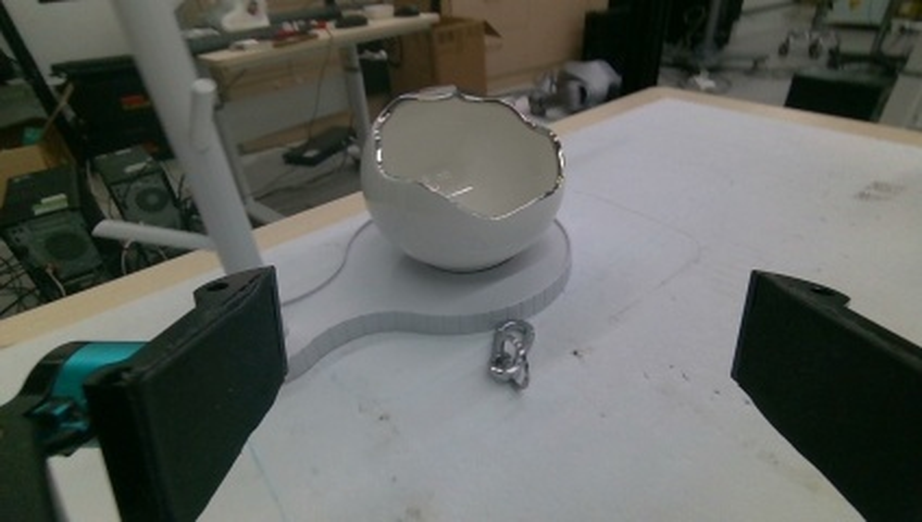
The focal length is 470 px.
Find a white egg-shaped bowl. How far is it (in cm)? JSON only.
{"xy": [462, 162], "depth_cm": 36.5}
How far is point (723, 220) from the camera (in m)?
0.393
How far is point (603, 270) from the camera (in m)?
0.341
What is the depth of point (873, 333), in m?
0.064
